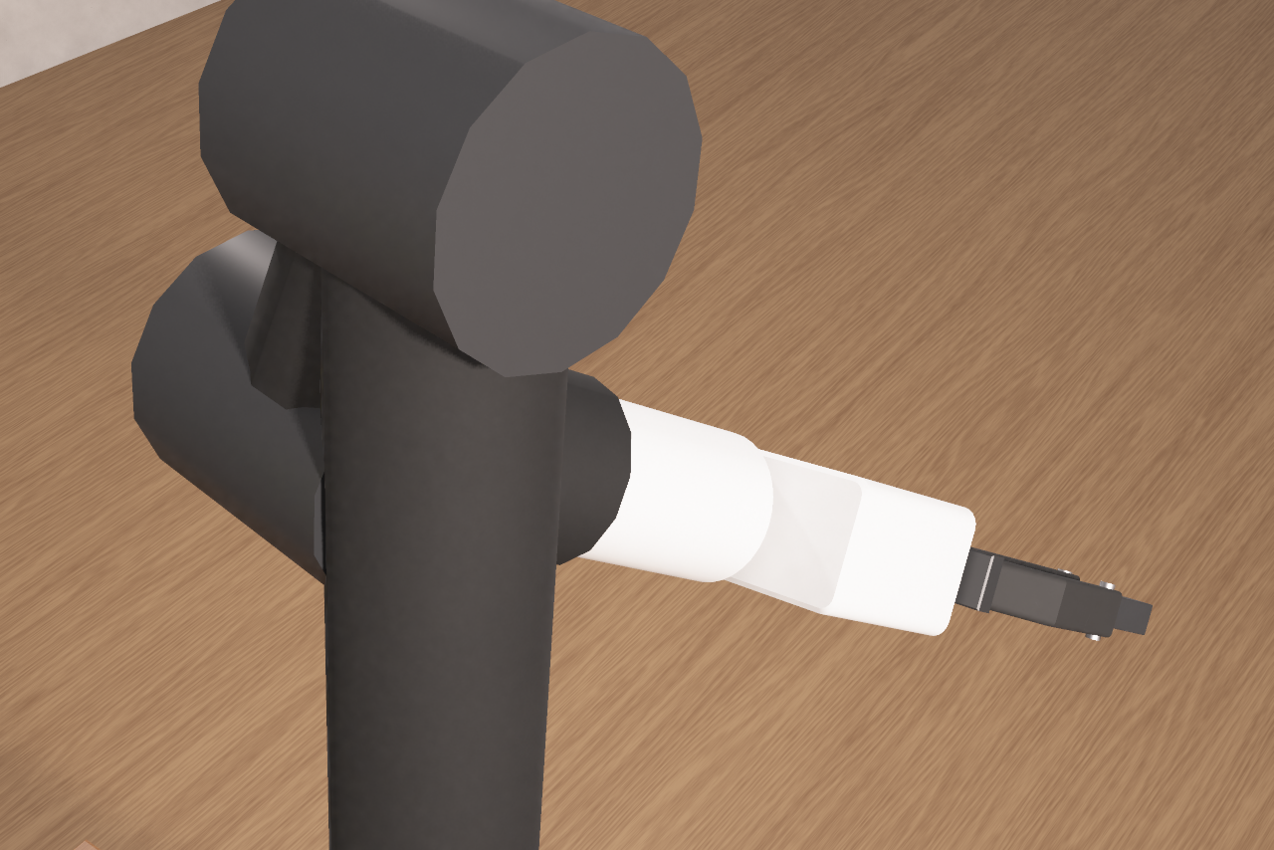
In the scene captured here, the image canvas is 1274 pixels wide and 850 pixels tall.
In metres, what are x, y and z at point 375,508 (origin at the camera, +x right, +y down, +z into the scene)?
(-0.050, 0.016, 0.346)

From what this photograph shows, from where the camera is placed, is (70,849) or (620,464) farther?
(70,849)

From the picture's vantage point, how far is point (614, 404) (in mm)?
439

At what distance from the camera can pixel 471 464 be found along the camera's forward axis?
0.34 meters

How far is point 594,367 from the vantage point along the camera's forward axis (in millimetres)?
2418

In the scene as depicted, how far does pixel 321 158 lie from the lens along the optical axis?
1.005 ft

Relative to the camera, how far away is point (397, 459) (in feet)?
1.11

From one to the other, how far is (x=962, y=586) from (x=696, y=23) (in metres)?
2.83

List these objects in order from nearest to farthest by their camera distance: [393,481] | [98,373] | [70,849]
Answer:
[393,481] → [70,849] → [98,373]

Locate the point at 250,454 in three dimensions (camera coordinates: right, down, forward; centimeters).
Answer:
(-8.0, 0.6, 37.3)

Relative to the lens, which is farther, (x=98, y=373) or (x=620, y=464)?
(x=98, y=373)

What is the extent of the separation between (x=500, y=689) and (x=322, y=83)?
0.13 metres

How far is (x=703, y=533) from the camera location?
461 millimetres

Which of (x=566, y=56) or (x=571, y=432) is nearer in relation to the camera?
(x=566, y=56)

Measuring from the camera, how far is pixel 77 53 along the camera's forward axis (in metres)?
3.26

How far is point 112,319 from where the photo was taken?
101.53 inches

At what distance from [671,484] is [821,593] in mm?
50

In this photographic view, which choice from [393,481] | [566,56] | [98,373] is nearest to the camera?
[566,56]

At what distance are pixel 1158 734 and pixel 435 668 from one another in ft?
5.33

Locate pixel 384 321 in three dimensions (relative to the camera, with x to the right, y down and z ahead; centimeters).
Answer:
(-4.6, -1.9, 32.5)

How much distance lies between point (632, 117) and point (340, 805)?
173 mm

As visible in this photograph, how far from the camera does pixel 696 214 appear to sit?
2.71m

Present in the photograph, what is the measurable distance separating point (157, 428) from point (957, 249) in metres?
2.28
